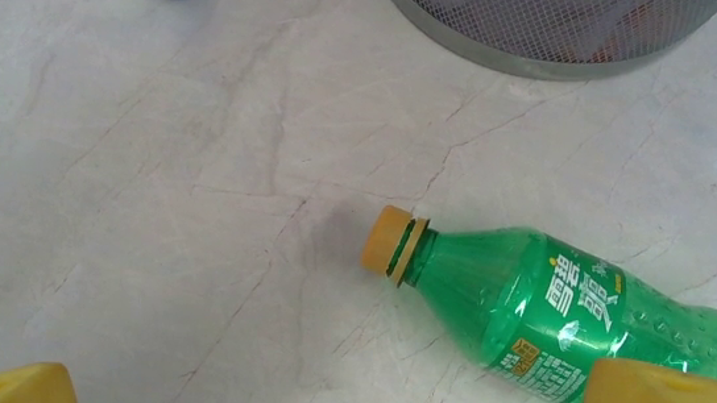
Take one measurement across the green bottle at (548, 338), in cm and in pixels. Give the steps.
True size: about 5.6 cm
Edges: (526, 389), (586, 253)
Apparent size = sqrt((586 - 526)^2 + (389 - 253)^2) = 149 px
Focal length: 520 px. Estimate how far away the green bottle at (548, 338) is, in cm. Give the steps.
Distance = focal length * true size / apparent size = 520 * 5.6 / 149 = 19.5 cm
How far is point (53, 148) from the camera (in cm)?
27.7
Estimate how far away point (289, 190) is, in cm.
26.6
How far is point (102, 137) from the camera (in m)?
0.279
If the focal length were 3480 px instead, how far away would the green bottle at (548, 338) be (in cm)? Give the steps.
Distance = focal length * true size / apparent size = 3480 * 5.6 / 149 = 130.8 cm
